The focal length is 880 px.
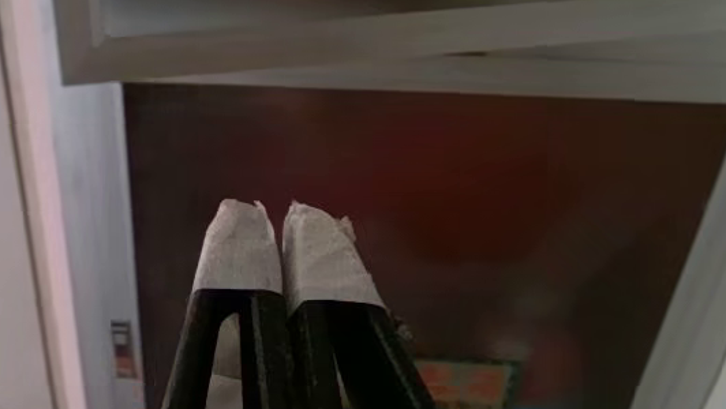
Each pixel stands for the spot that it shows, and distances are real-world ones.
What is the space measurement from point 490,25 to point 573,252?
308 mm

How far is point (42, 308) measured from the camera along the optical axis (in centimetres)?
122.6

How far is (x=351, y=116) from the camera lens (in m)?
0.843

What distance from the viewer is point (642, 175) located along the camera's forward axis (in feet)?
2.907

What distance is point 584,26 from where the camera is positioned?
0.740 metres

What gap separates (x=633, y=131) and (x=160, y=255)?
1.548 feet

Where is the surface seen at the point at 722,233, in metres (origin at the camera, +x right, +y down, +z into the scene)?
(0.336, 0.031, 0.917)

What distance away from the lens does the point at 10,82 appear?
3.409ft

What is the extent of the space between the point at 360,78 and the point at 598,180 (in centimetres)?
24.9

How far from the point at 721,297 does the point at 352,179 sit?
39.3cm

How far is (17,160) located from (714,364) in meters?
0.849

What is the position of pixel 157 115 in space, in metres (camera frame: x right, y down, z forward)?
(-0.197, -0.085, 0.832)

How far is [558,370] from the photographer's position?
1.020 meters

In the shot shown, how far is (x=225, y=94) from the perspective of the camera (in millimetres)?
825

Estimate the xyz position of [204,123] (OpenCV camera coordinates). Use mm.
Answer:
(-153, -77, 839)

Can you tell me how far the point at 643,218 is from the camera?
91.4cm

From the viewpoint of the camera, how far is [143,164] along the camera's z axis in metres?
0.860

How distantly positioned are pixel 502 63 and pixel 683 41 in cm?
14.6
